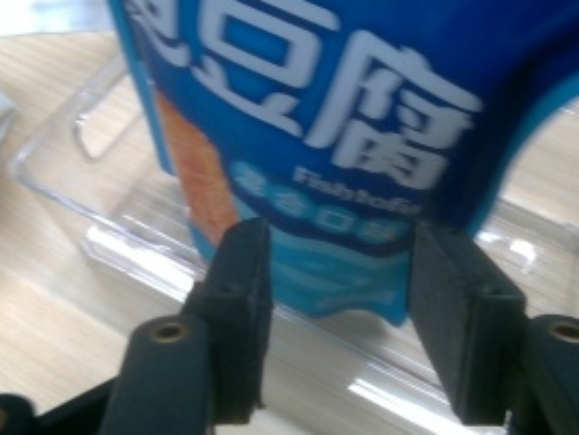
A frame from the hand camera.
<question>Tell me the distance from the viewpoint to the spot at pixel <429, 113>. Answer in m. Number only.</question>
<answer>0.112</answer>
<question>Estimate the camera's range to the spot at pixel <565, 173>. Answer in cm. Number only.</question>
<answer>30.1</answer>
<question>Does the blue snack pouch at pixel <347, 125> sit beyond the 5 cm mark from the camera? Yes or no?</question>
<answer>Yes.</answer>
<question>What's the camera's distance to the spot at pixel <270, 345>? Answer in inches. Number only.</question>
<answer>9.2</answer>
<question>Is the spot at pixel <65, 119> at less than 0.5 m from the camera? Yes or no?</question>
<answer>Yes.</answer>
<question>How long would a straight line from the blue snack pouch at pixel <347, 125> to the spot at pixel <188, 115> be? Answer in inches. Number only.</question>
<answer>2.2</answer>
